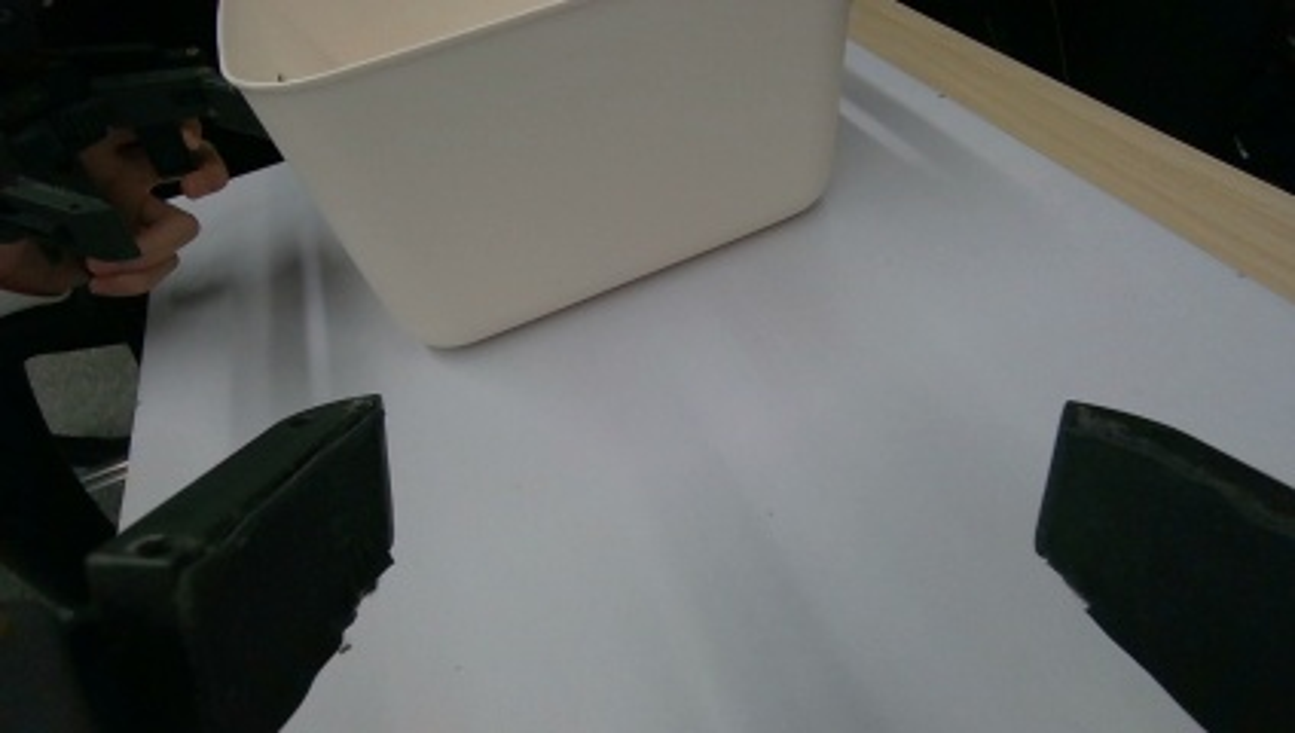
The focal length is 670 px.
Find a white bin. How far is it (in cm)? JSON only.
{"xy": [536, 145], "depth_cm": 26.4}
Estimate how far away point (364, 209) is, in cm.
25.6
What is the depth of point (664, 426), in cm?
28.3
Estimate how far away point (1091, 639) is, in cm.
20.4
